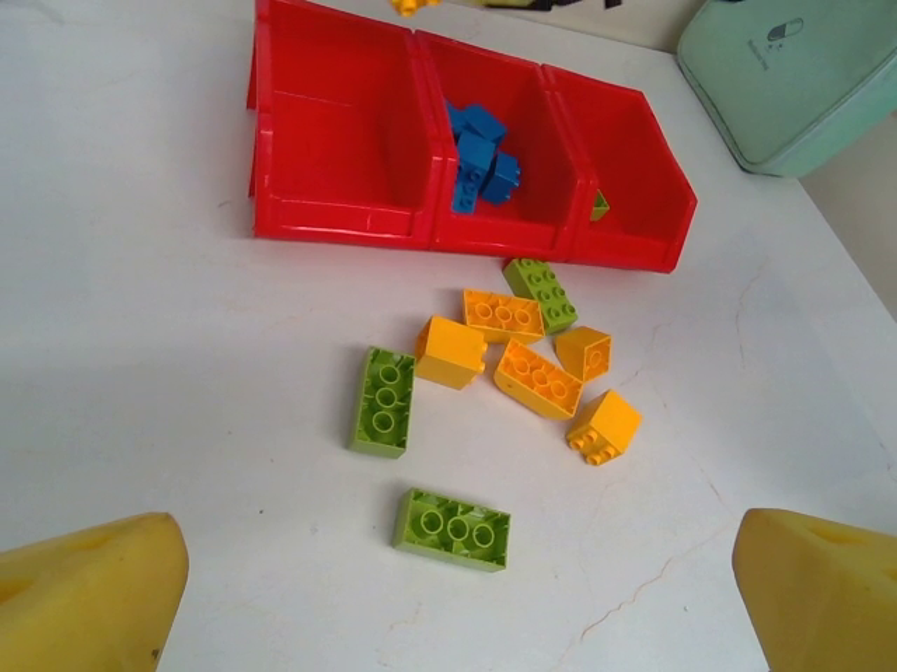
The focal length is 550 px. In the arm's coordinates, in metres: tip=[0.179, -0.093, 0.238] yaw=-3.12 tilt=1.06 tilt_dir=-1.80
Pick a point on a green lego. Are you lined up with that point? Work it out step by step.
Green lego: at (440, 528)
Where the gripper would land if lowered straight down: (277, 629)
Error right in the picture ≈ 0.078 m
Error up in the picture ≈ 0.051 m
Picture right, in the arm's axes = (cos(yaw), sin(yaw)) = (cos(-3.12), sin(-3.12)) = (-1.000, -0.022)
Picture up, in the arm's axes = (-sin(yaw), cos(yaw)) = (0.022, -1.000)
Move = error right × picture right + error up × picture up = 0.078 × (-1.000, -0.022) + 0.051 × (0.022, -1.000) = (-0.077, -0.053) m
Goal = tip + move = (0.179, -0.093) + (-0.077, -0.053) = (0.102, -0.146) m
Distance to move = √((-0.077)² + (-0.053)²) = 0.093 m
Lined up (within 0.02 m)? 0.093 ≥ 0.02, so no
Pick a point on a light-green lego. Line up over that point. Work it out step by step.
Light-green lego: at (530, 279)
Where the gripper would land if lowered straight down: (277, 629)
Error right in the picture ≈ 0.150 m
Error up in the picture ≈ 0.245 m
Picture right, in the arm's axes = (cos(yaw), sin(yaw)) = (cos(-3.12), sin(-3.12)) = (-1.000, -0.022)
Picture up, in the arm's axes = (-sin(yaw), cos(yaw)) = (0.022, -1.000)
Move = error right × picture right + error up × picture up = 0.150 × (-1.000, -0.022) + 0.245 × (0.022, -1.000) = (-0.145, -0.248) m
Goal = tip + move = (0.179, -0.093) + (-0.145, -0.248) = (0.034, -0.341) m
Distance to move = √((-0.145)² + (-0.248)²) = 0.287 m
Lined up to begin with (within 0.02 m)? 0.287 ≥ 0.02, so no
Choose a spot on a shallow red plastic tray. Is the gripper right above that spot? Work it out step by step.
Shallow red plastic tray: at (356, 157)
Where the gripper would land if lowered straight down: (277, 629)
Error right in the picture ≈ 0.008 m
Error up in the picture ≈ 0.341 m
Picture right, in the arm's axes = (cos(yaw), sin(yaw)) = (cos(-3.12), sin(-3.12)) = (-1.000, -0.022)
Picture up, in the arm's axes = (-sin(yaw), cos(yaw)) = (0.022, -1.000)
Move = error right × picture right + error up × picture up = 0.008 × (-1.000, -0.022) + 0.341 × (0.022, -1.000) = (0.000, -0.341) m
Goal = tip + move = (0.179, -0.093) + (0.000, -0.341) = (0.179, -0.434) m
Distance to move = √(0.000² + (-0.341)²) = 0.341 m
Lined up (within 0.02 m)? 0.341 ≥ 0.02, so no
